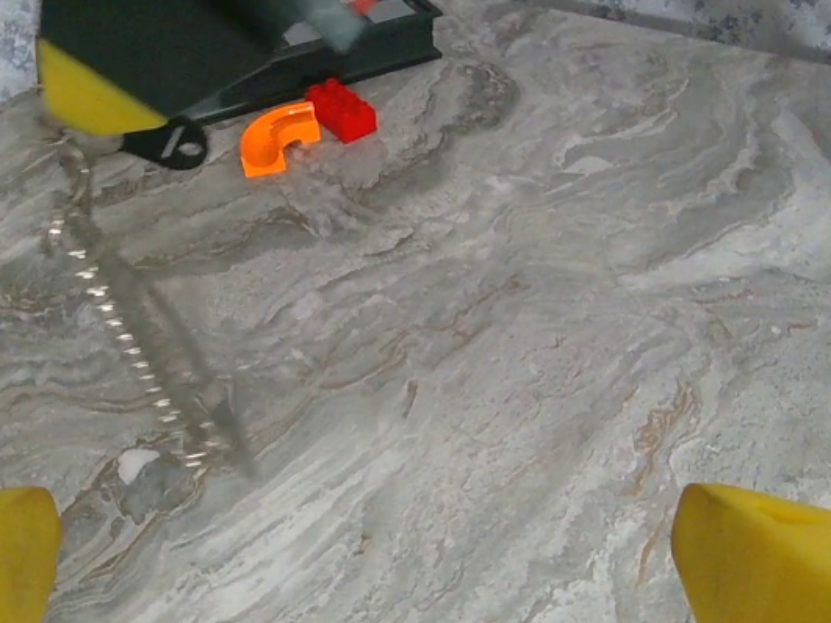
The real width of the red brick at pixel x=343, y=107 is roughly 3.8 centimeters.
